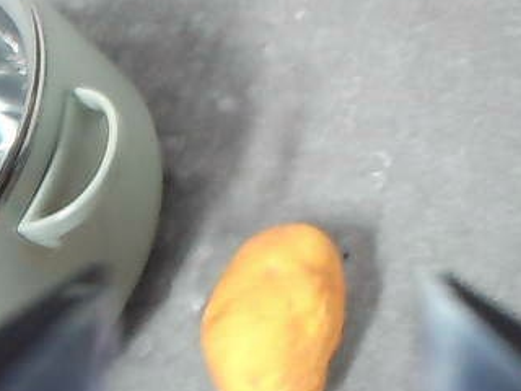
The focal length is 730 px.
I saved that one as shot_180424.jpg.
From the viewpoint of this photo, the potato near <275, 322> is 332 mm away.
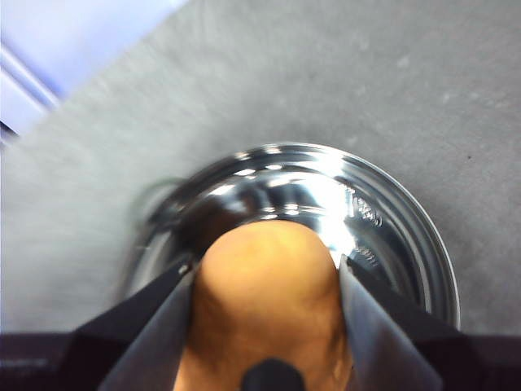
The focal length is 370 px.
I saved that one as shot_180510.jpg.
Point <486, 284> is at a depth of 349 mm.
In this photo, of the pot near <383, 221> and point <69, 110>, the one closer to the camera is the pot near <383, 221>.
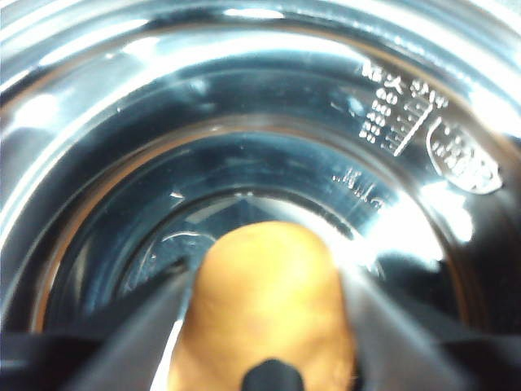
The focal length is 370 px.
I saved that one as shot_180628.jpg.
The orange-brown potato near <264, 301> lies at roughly 97 mm from the camera.
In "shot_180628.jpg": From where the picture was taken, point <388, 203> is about 161 mm away.
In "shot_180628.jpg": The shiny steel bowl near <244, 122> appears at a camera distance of 163 mm.
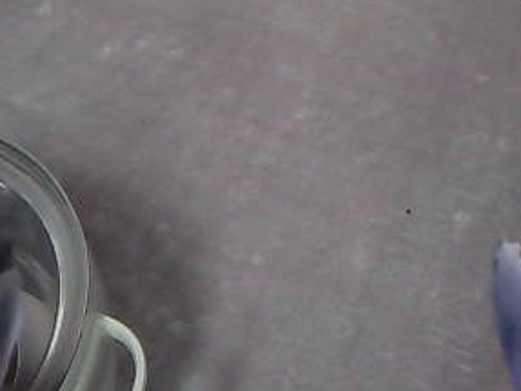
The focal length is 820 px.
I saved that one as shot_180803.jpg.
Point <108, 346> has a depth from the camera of 444 mm.
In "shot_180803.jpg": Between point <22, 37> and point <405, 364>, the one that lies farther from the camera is point <22, 37>.
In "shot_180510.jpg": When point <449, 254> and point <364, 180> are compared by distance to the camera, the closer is point <364, 180>.
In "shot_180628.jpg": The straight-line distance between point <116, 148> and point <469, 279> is 151 mm.
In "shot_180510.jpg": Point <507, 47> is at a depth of 466 mm.
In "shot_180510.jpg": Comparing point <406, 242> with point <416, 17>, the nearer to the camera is point <406, 242>.
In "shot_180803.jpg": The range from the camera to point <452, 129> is 672 mm.
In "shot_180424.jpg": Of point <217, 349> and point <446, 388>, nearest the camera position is point <446, 388>.
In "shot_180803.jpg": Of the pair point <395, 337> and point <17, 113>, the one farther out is point <17, 113>.
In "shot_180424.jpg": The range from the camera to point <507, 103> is 390 mm.
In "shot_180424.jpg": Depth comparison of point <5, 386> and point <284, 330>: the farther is point <284, 330>.
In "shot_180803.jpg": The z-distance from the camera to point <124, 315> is 573 mm.
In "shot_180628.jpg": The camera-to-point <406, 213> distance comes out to 158 mm.
